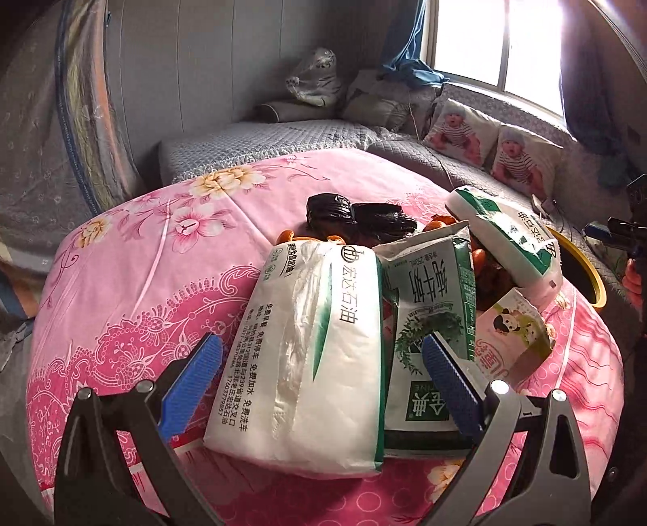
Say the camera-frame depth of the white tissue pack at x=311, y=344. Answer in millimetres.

118 mm

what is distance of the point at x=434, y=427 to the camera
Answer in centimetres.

10.4 cm

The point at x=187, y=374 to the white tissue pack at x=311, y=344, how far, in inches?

2.4 in

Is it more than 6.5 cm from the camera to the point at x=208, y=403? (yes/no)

Yes

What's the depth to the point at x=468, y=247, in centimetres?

16.2 cm

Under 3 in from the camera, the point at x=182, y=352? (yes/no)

No

